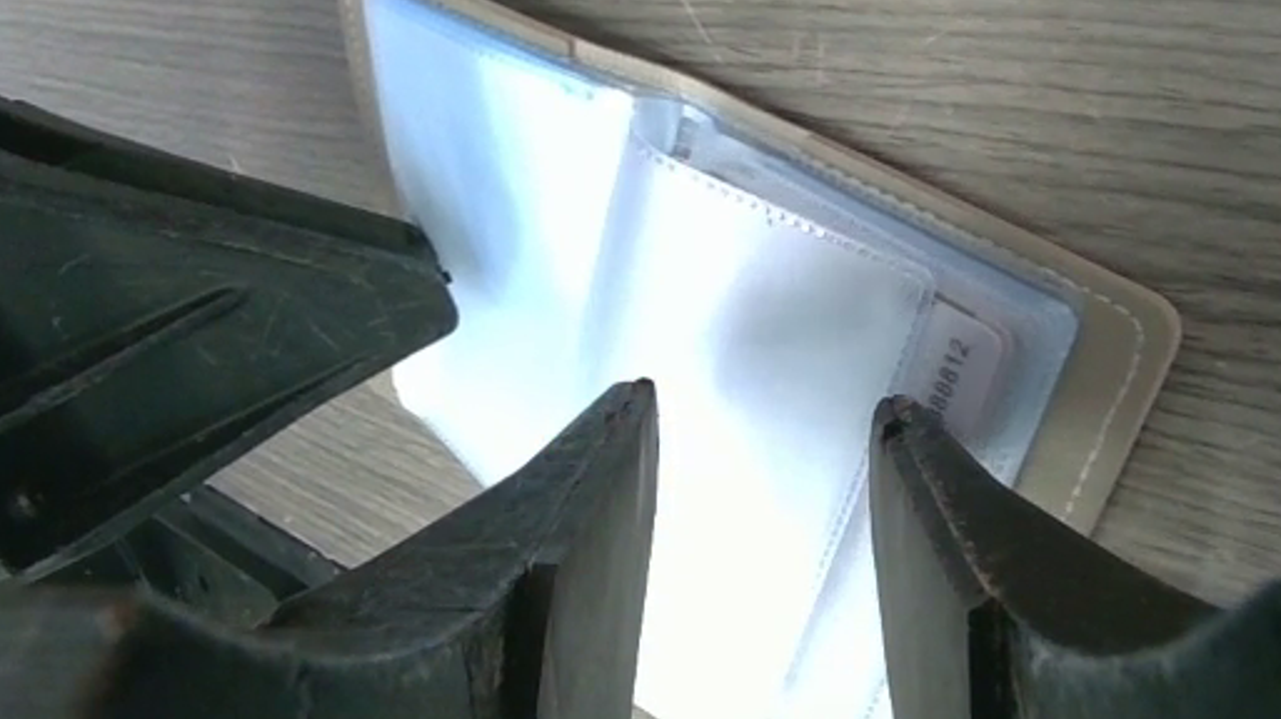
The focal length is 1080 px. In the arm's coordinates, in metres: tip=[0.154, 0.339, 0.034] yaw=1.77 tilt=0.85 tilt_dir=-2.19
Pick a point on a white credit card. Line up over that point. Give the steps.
White credit card: pixel (960, 350)
Going straight down, the gripper lands at: (834, 380)
Error right in the image ≈ 0.020 m
Error up in the image ≈ 0.008 m
Image right, in the arm's axes = (cos(yaw), sin(yaw)) = (cos(1.77), sin(1.77)) = (-0.198, 0.980)
Image up, in the arm's axes = (-sin(yaw), cos(yaw)) = (-0.980, -0.198)
Move = error right × image right + error up × image up = 0.020 × (-0.198, 0.980) + 0.008 × (-0.980, -0.198) = (-0.012, 0.018) m
New position = tip + move = (0.154, 0.339) + (-0.012, 0.018) = (0.142, 0.357) m
Distance to move = √((-0.012)² + 0.018²) = 0.022 m
Lined up before moving (within 0.02 m)? 0.022 ≥ 0.02, so no
